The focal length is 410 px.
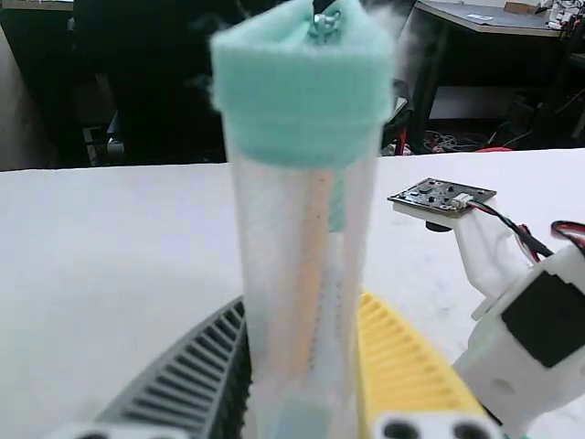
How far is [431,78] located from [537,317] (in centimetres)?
204.4

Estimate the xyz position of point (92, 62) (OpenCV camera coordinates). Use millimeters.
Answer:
(-291, -227, 601)

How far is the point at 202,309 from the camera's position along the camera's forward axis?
0.295 m

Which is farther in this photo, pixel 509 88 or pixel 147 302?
pixel 509 88

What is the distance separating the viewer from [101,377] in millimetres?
247

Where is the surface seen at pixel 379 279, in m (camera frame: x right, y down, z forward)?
(0.070, 0.049, 0.337)

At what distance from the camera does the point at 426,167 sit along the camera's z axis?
1.657 feet

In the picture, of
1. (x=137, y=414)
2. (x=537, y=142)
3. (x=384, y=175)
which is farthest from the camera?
(x=537, y=142)

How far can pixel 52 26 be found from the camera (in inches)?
48.77

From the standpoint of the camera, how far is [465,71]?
201.9cm

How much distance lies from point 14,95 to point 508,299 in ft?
4.224

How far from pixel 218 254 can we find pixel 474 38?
1.999m

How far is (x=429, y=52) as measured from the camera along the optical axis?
2055 mm

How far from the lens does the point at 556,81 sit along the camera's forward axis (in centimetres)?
179.3

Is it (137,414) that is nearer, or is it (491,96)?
(137,414)

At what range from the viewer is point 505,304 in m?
0.167

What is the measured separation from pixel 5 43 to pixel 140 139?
2.307ft

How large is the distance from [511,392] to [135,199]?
1.119 ft

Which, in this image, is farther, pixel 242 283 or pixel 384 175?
pixel 384 175

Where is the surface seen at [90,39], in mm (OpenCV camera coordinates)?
(-276, -244, 564)

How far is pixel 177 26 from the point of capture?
53.7 cm

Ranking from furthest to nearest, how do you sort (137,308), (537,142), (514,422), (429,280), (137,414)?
(537,142) > (429,280) > (137,308) > (514,422) > (137,414)

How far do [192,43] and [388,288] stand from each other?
432 millimetres
